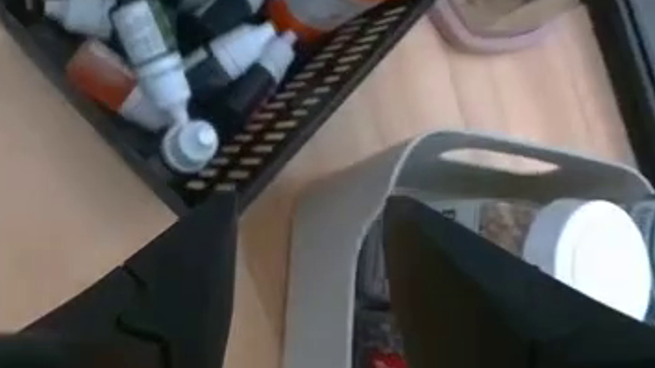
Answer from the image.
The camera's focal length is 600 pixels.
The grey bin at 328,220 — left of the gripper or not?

No

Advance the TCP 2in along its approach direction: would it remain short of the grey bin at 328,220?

Yes

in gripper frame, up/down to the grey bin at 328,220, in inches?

2.4 down

